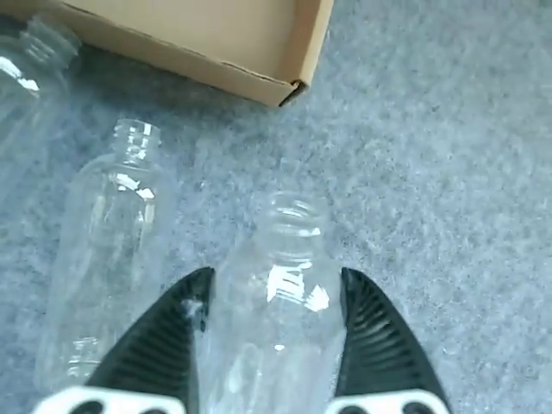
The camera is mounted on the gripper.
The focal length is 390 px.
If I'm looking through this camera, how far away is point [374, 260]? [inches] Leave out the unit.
8.6

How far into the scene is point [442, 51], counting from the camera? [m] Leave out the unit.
0.234

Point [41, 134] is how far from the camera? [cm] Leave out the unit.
17.6

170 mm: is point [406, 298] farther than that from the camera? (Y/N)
Y.

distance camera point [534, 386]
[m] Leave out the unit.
0.248

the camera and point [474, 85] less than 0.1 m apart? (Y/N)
N.

